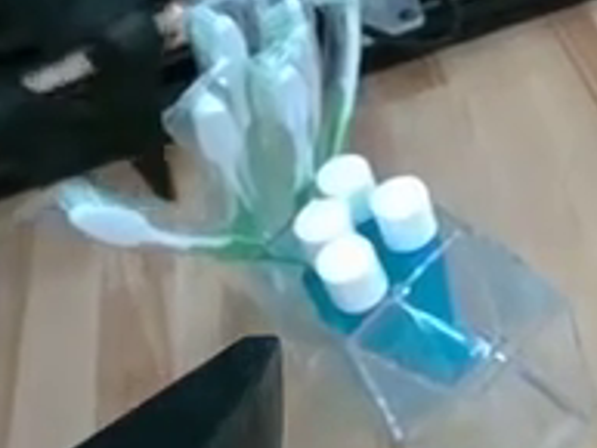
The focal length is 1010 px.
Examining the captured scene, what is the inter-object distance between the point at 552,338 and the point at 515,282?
0.120 ft

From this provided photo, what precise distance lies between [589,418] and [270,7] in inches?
8.07

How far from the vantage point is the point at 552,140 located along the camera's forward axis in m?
0.52

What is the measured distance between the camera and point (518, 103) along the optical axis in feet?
1.79

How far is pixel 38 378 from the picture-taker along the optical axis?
532 mm

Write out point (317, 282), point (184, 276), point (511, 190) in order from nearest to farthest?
point (317, 282) → point (511, 190) → point (184, 276)

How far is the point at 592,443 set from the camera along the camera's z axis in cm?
39.1

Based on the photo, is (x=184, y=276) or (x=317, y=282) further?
(x=184, y=276)

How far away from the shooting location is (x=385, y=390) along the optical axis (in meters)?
0.42

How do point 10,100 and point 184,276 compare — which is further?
point 184,276

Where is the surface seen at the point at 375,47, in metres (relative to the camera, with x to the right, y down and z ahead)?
(0.048, -0.105, 0.600)

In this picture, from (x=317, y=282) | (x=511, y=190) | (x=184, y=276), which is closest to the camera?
(x=317, y=282)

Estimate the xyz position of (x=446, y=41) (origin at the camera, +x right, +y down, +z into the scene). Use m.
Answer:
(0.091, -0.109, 0.599)

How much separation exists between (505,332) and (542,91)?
16.6cm

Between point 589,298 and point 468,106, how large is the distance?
15.9 centimetres

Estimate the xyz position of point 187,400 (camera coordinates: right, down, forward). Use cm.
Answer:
(-0.9, 1.5, 9.1)

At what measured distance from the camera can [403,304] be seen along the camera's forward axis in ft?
1.27

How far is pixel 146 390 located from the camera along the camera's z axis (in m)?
0.50

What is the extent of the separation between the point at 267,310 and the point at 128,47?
0.16 m

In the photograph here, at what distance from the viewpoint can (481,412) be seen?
1.379ft

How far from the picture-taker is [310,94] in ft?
1.25

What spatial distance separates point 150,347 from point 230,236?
0.14 metres
